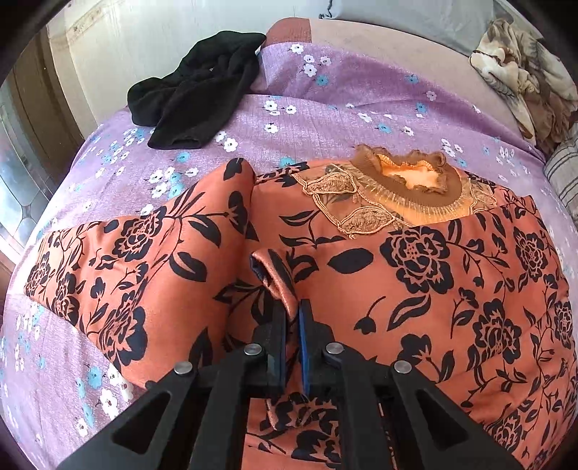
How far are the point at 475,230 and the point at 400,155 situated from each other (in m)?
0.14

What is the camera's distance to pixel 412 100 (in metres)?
0.31

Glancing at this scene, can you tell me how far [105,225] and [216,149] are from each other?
0.576 feet

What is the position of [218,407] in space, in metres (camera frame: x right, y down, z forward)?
(-0.020, 0.047, 0.051)

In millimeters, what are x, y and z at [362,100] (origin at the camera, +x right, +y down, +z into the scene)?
(141, -279, 334)

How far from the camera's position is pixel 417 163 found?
225 millimetres

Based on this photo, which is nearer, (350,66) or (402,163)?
(402,163)

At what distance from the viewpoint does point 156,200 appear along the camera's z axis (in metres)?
0.22

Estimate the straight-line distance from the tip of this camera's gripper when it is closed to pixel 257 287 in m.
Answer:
0.04

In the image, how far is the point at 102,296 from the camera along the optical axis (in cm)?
14.3

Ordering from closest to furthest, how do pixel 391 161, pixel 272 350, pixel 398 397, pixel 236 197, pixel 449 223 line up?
pixel 398 397
pixel 272 350
pixel 236 197
pixel 449 223
pixel 391 161

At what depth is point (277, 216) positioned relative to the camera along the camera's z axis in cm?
18.9

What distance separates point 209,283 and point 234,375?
0.06 m

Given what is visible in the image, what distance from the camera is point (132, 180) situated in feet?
0.82

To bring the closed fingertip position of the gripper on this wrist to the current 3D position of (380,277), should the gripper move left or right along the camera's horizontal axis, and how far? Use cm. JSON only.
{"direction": "right", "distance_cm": 6.9}

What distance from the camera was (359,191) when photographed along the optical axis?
0.20 meters

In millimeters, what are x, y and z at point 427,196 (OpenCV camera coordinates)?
(150, -56, 200)

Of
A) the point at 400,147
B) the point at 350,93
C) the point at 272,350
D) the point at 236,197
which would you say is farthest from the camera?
the point at 350,93

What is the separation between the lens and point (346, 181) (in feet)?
0.67

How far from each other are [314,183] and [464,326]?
184 millimetres

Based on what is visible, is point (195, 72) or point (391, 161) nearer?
point (391, 161)

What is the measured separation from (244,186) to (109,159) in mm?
356

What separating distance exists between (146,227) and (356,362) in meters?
0.21

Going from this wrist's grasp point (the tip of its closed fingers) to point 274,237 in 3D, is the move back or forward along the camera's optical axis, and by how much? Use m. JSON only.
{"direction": "forward", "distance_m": 0.048}

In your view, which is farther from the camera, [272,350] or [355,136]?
[355,136]

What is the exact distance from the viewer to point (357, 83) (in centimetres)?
30.9

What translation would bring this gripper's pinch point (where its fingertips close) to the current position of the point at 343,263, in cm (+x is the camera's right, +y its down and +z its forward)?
(4.2, -2.4, 3.3)
